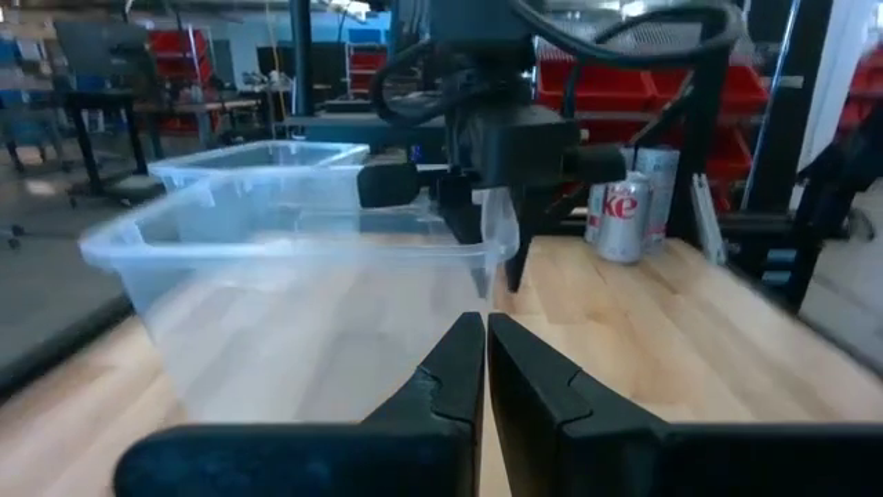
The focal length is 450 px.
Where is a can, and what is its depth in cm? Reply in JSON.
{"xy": [621, 242], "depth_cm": 61.5}
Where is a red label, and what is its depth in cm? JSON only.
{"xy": [621, 205], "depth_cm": 61.2}
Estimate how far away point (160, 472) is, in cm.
3.6
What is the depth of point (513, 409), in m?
0.08
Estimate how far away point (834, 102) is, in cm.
283.7
